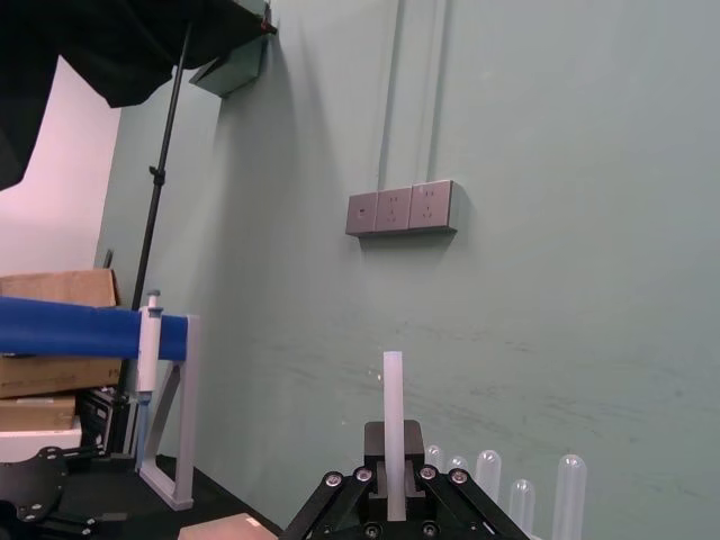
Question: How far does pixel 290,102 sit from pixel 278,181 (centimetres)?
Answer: 23.8

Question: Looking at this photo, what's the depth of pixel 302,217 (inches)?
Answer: 45.5

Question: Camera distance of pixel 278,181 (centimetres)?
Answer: 126.0

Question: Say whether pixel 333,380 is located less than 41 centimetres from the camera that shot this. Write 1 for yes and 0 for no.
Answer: 0

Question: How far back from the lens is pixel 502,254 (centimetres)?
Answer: 74.5

